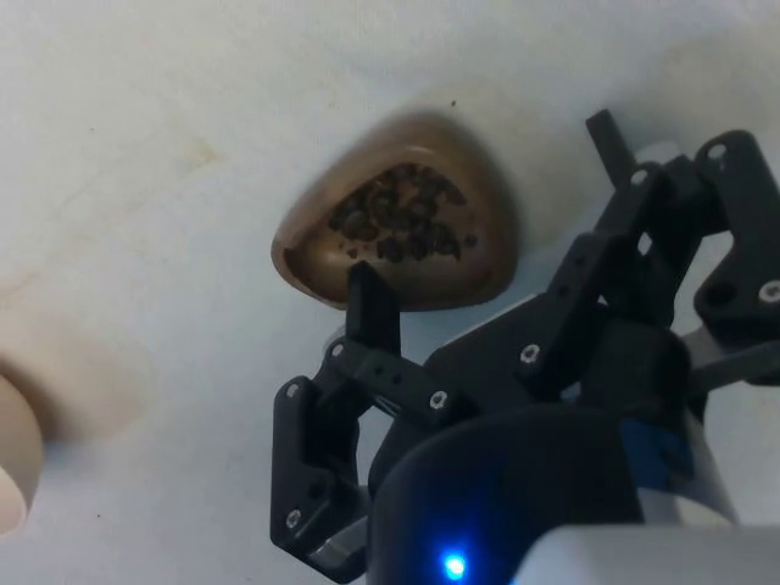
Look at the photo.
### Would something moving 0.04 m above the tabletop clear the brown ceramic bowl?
yes

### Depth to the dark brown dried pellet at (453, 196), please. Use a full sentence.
The camera's distance to the dark brown dried pellet at (453, 196) comes out to 0.267 m.

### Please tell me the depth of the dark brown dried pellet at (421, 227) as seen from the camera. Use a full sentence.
In this image, the depth of the dark brown dried pellet at (421, 227) is roughly 0.279 m.

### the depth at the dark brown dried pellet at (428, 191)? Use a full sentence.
In camera coordinates, the dark brown dried pellet at (428, 191) has a depth of 0.268 m.

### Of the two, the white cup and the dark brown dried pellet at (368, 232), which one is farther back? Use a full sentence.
Looking at the white cup and the dark brown dried pellet at (368, 232), the one further back is the white cup.

